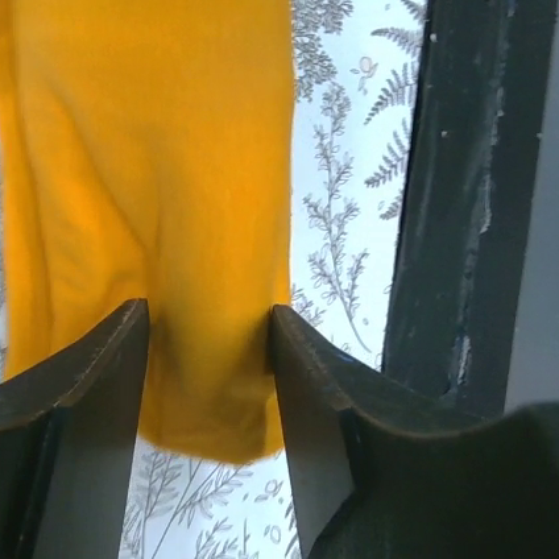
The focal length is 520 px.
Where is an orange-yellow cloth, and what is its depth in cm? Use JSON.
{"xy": [136, 56], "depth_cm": 13.8}
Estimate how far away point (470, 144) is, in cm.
29.5
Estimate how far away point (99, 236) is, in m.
0.151
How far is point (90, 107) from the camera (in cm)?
14.3
